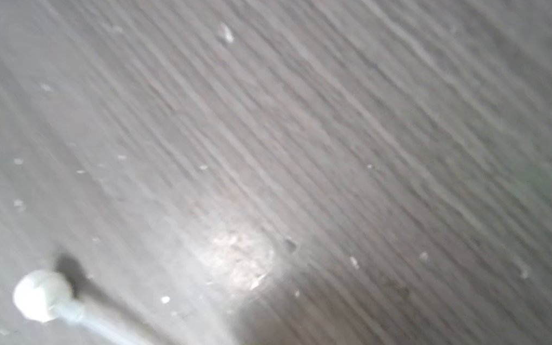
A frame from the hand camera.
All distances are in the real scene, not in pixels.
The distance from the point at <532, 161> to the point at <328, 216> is 4.7 centimetres.
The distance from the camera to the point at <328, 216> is 10.1 centimetres.
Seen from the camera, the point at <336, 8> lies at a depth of 9.7 centimetres.
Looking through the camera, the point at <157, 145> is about 12.0 centimetres away.
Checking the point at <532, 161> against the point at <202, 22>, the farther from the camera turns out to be the point at <202, 22>.
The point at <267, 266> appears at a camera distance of 10.8 centimetres.
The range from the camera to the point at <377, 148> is 9.5 centimetres.
